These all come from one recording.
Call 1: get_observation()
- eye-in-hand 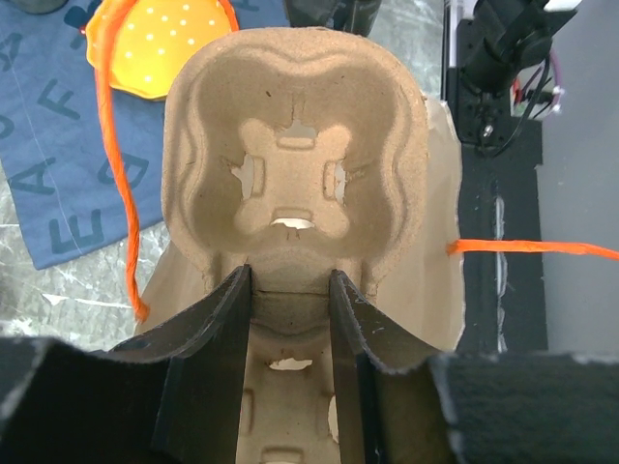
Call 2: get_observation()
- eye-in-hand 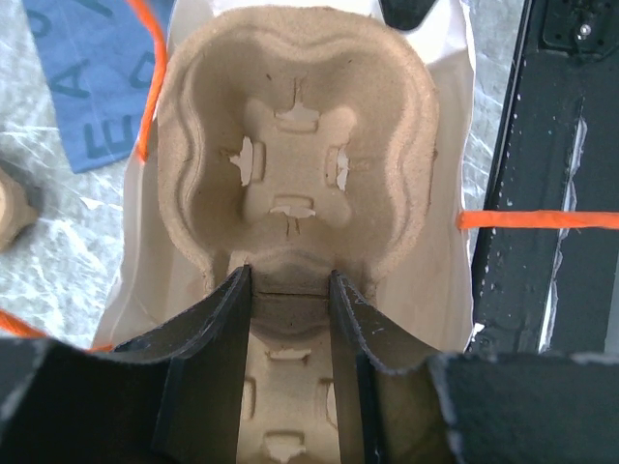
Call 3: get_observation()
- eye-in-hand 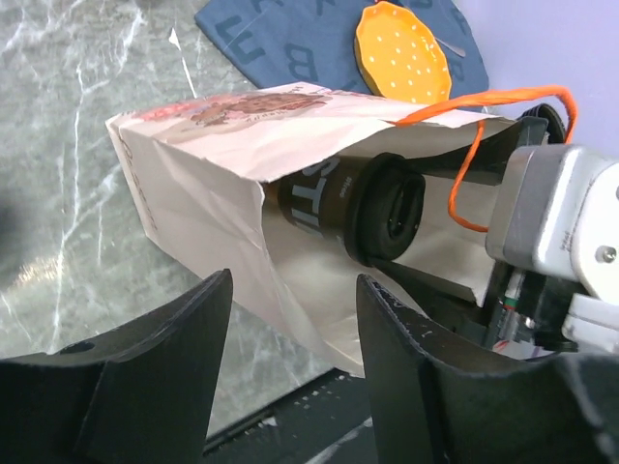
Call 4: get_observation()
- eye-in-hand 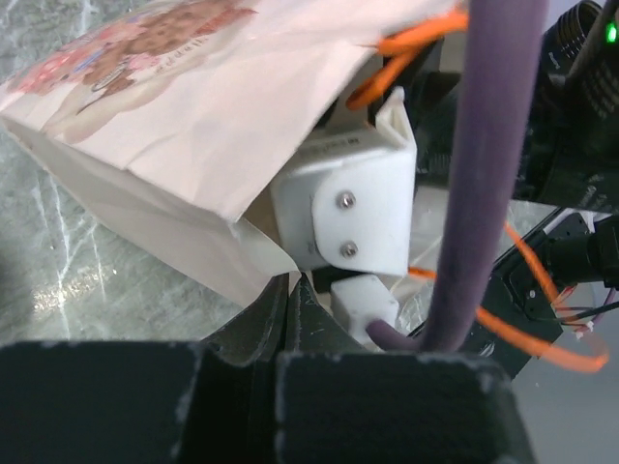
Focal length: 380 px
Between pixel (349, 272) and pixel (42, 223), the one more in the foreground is pixel (349, 272).
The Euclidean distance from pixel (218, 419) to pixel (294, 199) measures 7 centimeters.
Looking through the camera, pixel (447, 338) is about 9 centimeters away.
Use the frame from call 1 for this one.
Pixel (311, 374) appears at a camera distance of 17 centimeters.
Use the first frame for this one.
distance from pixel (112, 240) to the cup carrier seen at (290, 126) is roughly 33 centimeters
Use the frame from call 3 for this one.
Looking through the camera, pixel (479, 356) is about 7 centimeters away.
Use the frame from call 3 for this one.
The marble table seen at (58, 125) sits 35 centimeters from the camera.
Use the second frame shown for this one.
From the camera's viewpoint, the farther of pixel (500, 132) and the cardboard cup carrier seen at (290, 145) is pixel (500, 132).
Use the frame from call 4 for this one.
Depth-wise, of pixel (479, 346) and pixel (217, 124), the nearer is pixel (217, 124).
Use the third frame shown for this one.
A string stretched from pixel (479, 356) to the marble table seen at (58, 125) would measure 41 centimeters.
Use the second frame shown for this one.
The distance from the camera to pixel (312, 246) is 15 centimeters.
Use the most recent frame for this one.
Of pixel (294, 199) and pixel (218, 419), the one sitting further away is pixel (294, 199).
